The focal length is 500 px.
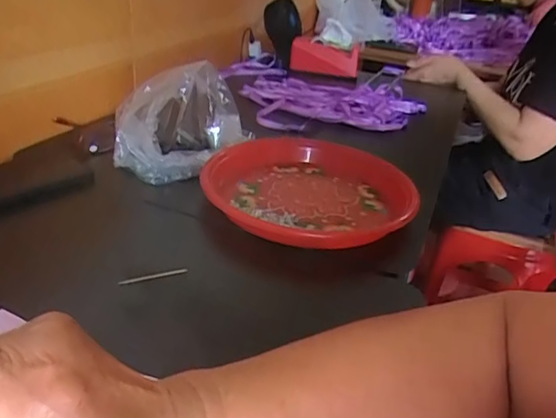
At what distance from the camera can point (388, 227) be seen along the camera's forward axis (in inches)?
19.91

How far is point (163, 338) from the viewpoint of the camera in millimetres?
390

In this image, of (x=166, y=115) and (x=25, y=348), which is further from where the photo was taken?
(x=166, y=115)

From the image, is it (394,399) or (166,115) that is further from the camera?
(166,115)

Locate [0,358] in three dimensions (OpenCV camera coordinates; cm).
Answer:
(-9.5, 5.1, 17.2)

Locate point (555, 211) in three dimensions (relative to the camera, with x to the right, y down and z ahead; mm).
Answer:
(667, 6, 1211)

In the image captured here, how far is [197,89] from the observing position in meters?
0.604

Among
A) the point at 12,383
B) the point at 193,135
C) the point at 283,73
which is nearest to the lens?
the point at 12,383

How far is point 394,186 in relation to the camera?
578 mm

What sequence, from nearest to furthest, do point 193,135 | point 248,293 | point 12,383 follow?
1. point 12,383
2. point 248,293
3. point 193,135

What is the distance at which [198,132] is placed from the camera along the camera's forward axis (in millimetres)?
666

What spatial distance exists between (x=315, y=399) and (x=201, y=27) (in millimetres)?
1089

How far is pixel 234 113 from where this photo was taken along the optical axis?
0.617 metres

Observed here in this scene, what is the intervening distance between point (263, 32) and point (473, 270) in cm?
93.4

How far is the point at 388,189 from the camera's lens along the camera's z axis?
581 millimetres

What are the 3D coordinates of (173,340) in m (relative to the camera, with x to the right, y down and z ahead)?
(-0.081, 0.101, 0.388)

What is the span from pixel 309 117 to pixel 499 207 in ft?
1.897

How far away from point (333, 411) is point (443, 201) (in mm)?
946

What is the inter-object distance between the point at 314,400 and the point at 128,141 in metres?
0.375

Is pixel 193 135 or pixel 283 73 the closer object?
pixel 193 135

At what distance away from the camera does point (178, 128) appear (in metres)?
0.644

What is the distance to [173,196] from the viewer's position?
563 mm

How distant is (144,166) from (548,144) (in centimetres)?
85.9
